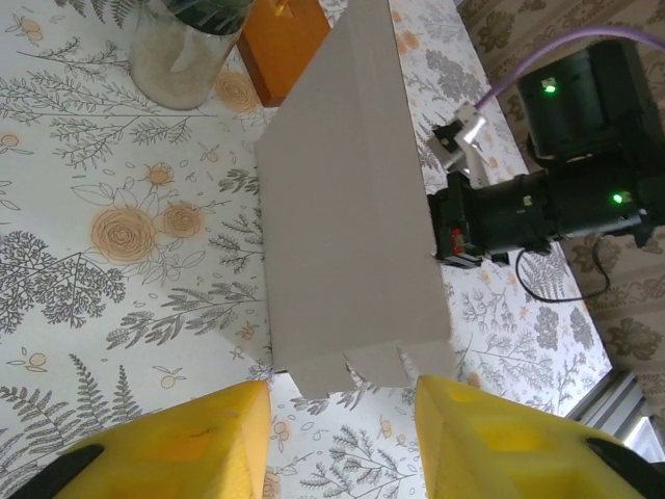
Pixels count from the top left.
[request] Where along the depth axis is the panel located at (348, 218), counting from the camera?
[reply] 0.226 m
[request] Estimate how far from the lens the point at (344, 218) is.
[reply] 0.230 m
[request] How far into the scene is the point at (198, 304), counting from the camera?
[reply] 0.291 m
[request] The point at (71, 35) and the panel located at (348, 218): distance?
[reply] 0.261 m
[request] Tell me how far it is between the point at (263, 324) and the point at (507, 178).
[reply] 0.460 m
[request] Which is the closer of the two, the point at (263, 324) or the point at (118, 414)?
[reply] The point at (118, 414)
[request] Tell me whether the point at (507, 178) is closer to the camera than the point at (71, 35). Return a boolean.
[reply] False
